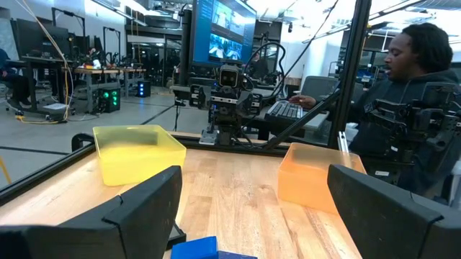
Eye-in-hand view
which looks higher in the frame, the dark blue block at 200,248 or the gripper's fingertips The gripper's fingertips are higher in the frame.
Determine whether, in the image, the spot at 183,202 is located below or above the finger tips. The spot at 183,202 appears below the finger tips in the image.
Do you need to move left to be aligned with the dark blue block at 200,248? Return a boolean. true
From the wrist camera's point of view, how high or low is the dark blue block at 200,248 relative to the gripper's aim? 196 mm down in the tool frame.
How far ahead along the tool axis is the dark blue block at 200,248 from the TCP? Approximately 141 mm.
